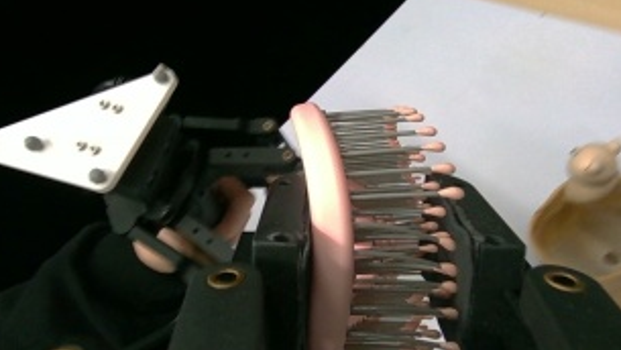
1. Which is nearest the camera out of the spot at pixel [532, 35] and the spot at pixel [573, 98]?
The spot at pixel [573, 98].
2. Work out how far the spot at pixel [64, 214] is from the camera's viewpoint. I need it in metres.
1.170 m.
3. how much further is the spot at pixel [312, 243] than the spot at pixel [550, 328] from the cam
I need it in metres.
0.022 m.
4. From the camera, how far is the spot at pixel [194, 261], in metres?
0.239 m.
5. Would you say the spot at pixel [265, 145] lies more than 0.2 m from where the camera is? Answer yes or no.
Yes.
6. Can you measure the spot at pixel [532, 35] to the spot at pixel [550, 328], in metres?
0.476 m.
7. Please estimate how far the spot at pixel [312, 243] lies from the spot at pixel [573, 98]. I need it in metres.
0.402 m.
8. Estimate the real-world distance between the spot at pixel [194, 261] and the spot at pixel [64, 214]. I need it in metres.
1.099 m.
